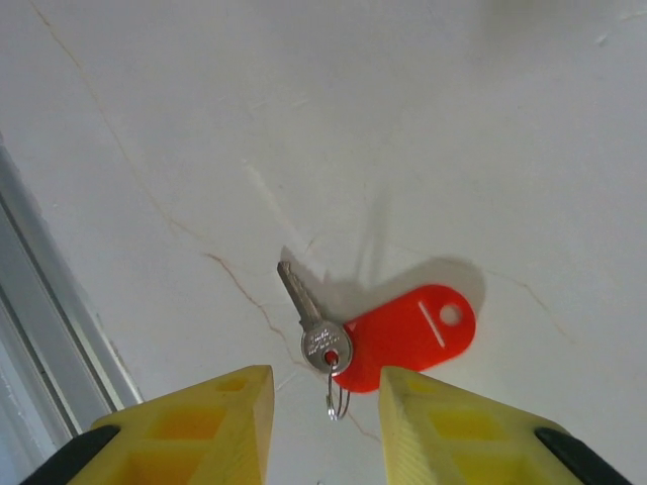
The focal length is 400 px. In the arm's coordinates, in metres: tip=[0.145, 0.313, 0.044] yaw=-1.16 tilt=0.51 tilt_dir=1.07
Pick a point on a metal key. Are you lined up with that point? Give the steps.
Metal key: pixel (327, 348)
Going straight down, the gripper lands at: (360, 343)
Gap right in the picture ~ -0.011 m
Gap up in the picture ~ -0.002 m
Picture right, in the arm's axes = (cos(yaw), sin(yaw)) = (cos(-1.16), sin(-1.16)) = (0.399, -0.917)
Picture up, in the arm's axes = (-sin(yaw), cos(yaw)) = (0.917, 0.399)
Move = gap right * picture right + gap up * picture up = -0.011 * (0.399, -0.917) + (-0.002) * (0.917, 0.399) = (-0.006, 0.009) m
Goal = tip + move = (0.145, 0.313) + (-0.006, 0.009) = (0.139, 0.322) m
Distance to move = sqrt((-0.006)**2 + 0.009**2) = 0.011 m
Lined up (within 0.02 m)? 0.011 < 0.02, so yes
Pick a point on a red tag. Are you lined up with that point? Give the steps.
Red tag: pixel (426, 327)
Going straight down, the gripper lands at: (360, 343)
Gap right in the picture ~ 0.019 m
Gap up in the picture ~ 0.007 m
Picture right, in the arm's axes = (cos(yaw), sin(yaw)) = (cos(-1.16), sin(-1.16)) = (0.399, -0.917)
Picture up, in the arm's axes = (-sin(yaw), cos(yaw)) = (0.917, 0.399)
Move = gap right * picture right + gap up * picture up = 0.019 * (0.399, -0.917) + 0.007 * (0.917, 0.399) = (0.014, -0.015) m
Goal = tip + move = (0.145, 0.313) + (0.014, -0.015) = (0.159, 0.298) m
Distance to move = sqrt(0.014**2 + (-0.015)**2) = 0.021 m
Lined up (within 0.02 m)? 0.021 >= 0.02, so no
